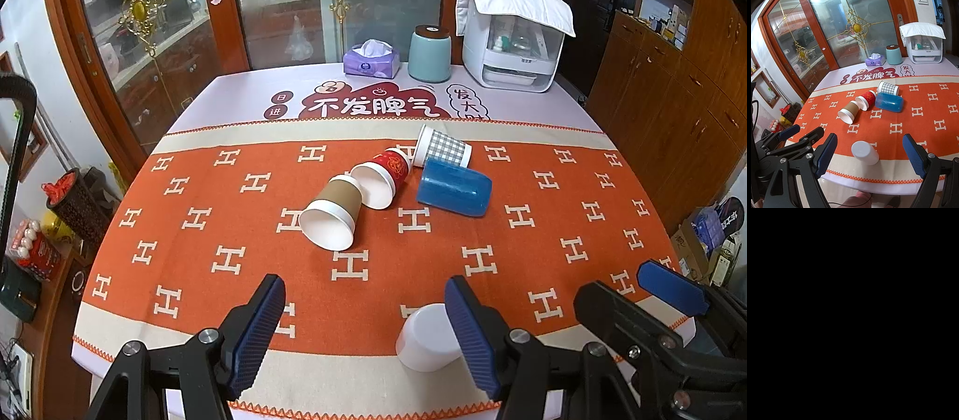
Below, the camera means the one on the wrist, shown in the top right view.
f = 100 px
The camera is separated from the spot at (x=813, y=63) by 175.0 cm.
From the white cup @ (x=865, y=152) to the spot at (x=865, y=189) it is 14.7 cm.
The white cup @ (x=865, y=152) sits 24.0 cm from the camera.
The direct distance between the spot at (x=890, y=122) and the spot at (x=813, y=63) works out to 188.8 cm.
